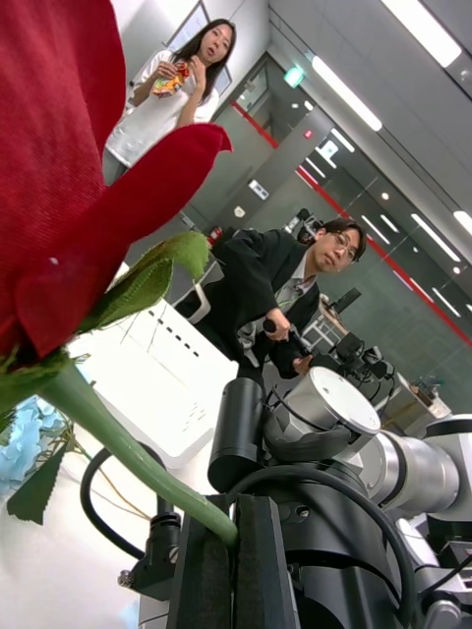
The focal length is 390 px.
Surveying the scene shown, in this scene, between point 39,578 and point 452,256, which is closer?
point 39,578

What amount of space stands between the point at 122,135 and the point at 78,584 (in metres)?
2.139

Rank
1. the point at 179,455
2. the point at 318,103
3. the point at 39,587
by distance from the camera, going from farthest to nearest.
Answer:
1. the point at 318,103
2. the point at 179,455
3. the point at 39,587

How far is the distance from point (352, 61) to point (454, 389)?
4.286 m

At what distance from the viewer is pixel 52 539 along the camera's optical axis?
39.7cm

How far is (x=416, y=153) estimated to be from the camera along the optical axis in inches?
170.09

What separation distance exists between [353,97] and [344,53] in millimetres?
591

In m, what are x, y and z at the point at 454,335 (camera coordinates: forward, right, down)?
(5.186, 2.990, 0.283)

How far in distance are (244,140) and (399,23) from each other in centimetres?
256.4

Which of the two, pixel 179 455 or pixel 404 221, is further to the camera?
pixel 404 221

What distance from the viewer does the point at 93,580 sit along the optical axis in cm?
39.7

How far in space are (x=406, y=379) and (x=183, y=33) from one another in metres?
4.812

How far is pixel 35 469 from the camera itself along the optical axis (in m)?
0.408

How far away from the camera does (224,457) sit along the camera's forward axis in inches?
9.60

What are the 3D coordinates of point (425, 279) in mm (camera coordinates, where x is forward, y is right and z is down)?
(5147, 2565, -473)

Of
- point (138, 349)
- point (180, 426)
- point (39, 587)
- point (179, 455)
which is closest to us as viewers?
point (39, 587)

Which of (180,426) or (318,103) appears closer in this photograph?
(180,426)

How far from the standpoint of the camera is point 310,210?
17.196 ft

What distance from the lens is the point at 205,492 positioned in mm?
623

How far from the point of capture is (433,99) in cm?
335.8

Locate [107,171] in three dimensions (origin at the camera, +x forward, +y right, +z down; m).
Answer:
(2.182, -0.717, -0.816)

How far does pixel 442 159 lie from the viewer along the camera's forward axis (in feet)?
13.116

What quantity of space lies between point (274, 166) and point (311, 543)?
5458 millimetres
